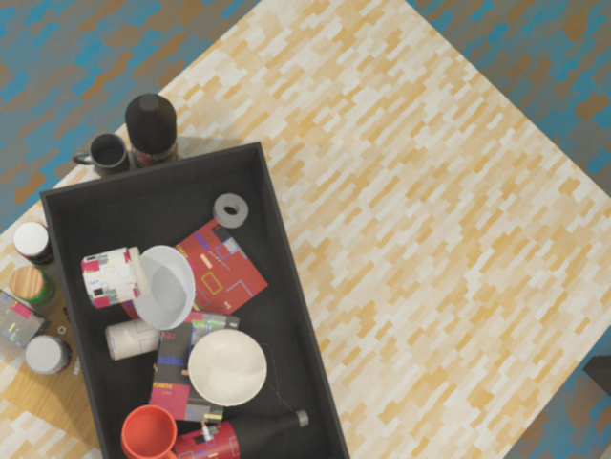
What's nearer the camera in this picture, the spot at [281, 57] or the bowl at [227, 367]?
The bowl at [227, 367].

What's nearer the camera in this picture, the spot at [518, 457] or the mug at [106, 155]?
The mug at [106, 155].

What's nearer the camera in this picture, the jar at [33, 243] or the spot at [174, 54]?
The jar at [33, 243].

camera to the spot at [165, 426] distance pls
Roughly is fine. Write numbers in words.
One hundred thirty-five centimetres.

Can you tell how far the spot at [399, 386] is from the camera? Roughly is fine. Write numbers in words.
One hundred fifty-four centimetres.

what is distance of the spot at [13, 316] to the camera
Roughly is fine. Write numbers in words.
One hundred thirty-seven centimetres.

